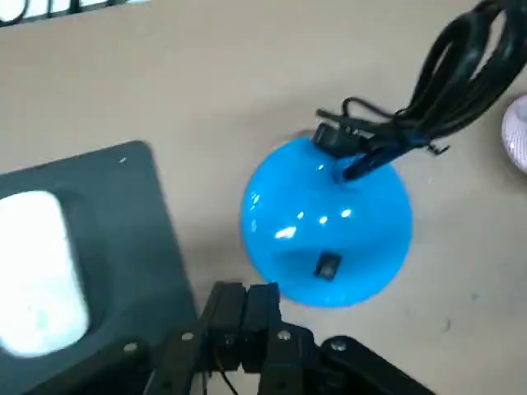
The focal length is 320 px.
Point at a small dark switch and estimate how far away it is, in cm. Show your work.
Pixel: (328, 265)
Edge pixels: (323, 278), (332, 252)
Span in the image = √((332 - 323)² + (278 - 252)²) = 28 px
Real span ≈ 1.9 cm
Distance = focal length × real span / span in the image = 320 × 1.9 / 28 = 21.7 cm
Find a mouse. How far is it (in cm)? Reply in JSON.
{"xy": [33, 267], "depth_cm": 20.8}
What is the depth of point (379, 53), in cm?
28.2
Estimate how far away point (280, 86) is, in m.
0.268
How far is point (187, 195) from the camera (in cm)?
24.9
